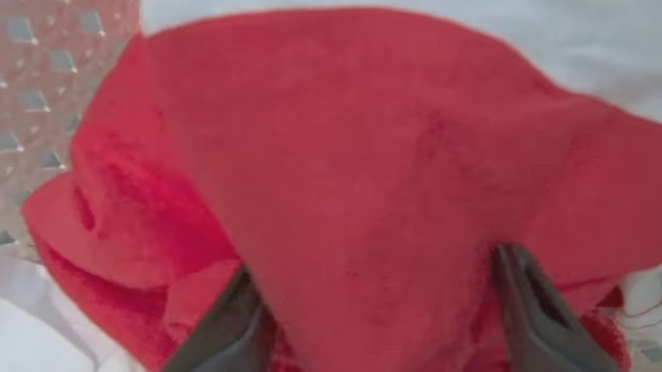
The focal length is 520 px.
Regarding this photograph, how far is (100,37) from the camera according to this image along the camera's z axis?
0.13m

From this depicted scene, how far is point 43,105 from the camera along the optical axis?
13.1 cm

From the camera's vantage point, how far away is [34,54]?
0.12 metres

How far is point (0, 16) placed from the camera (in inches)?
4.39

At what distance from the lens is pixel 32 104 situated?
5.04 inches

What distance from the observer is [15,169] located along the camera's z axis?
5.22 inches

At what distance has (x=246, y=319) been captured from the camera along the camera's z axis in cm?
8.5

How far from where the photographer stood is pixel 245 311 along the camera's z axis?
87mm

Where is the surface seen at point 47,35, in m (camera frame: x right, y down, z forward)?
(-0.062, -0.033, 0.122)

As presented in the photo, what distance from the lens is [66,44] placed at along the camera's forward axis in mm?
126

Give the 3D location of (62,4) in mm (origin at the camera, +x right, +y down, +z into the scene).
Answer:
(-58, -39, 120)
